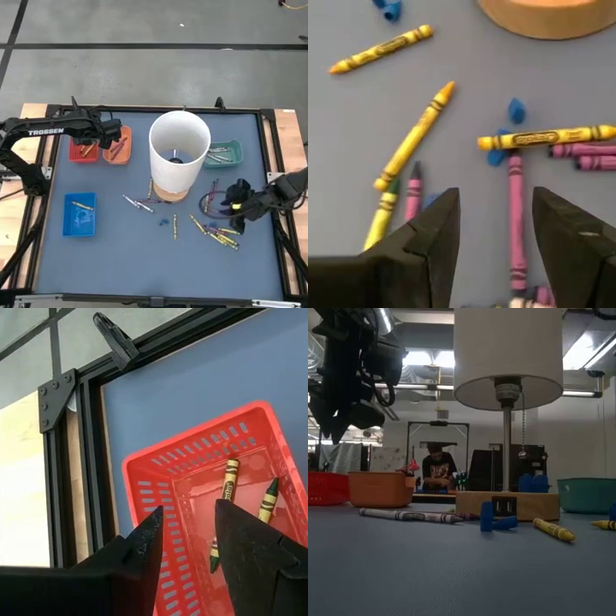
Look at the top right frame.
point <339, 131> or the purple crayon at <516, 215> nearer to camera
I'd say the purple crayon at <516, 215>.

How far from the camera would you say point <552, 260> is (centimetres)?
It's roughly 8.8 centimetres from the lens.

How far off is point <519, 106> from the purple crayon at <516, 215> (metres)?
Best guess: 0.067 metres.

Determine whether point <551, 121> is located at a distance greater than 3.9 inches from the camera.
yes

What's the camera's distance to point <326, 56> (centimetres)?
Point <326, 56> sits about 25.1 centimetres away.

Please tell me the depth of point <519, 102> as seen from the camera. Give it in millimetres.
Looks like 176 millimetres.

